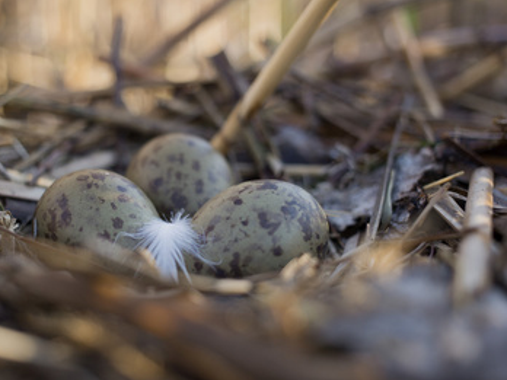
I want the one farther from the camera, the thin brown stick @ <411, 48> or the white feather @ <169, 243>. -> the thin brown stick
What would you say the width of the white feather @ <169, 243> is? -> around 2.3 cm
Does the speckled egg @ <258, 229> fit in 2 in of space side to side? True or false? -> true
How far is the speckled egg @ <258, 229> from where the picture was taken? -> around 22.9 cm
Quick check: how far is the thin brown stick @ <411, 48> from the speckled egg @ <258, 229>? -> around 24.0 cm
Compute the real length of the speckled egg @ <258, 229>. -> around 4.7 cm
